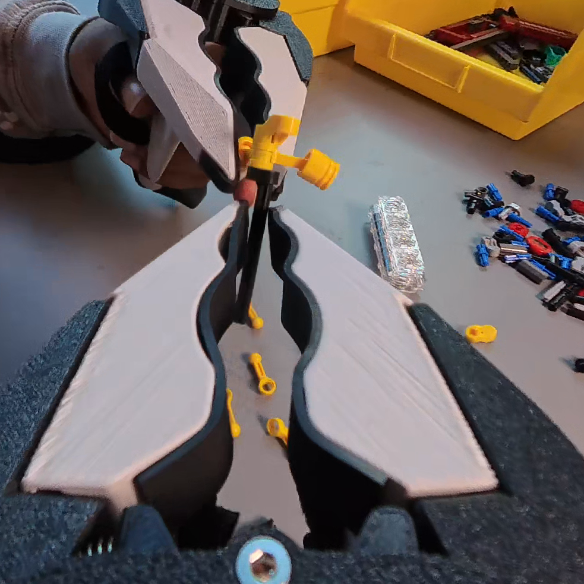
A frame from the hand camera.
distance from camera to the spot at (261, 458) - 206 mm
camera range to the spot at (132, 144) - 235 mm
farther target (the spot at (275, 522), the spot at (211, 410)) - the spot at (275, 522)
